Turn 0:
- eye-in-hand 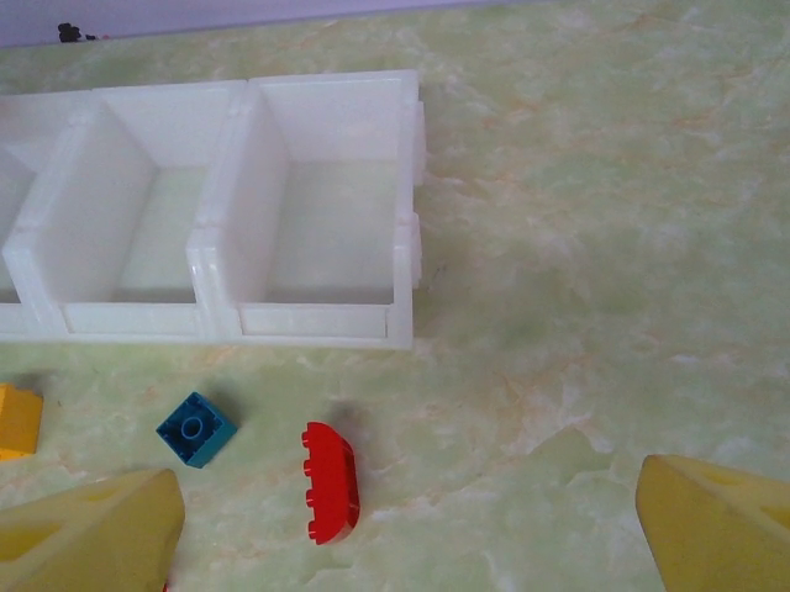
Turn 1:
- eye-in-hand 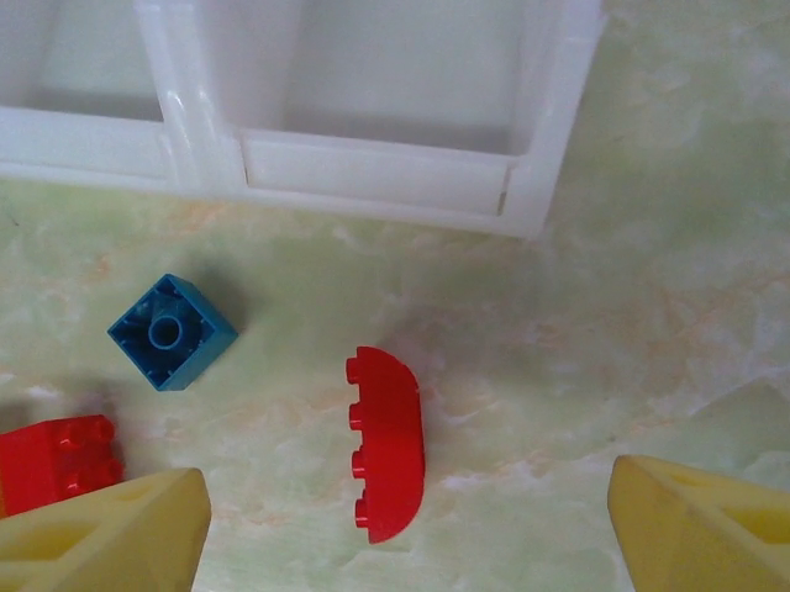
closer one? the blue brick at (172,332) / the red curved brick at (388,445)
The red curved brick.

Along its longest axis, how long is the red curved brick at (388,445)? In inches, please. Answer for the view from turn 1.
Approx. 2 inches.

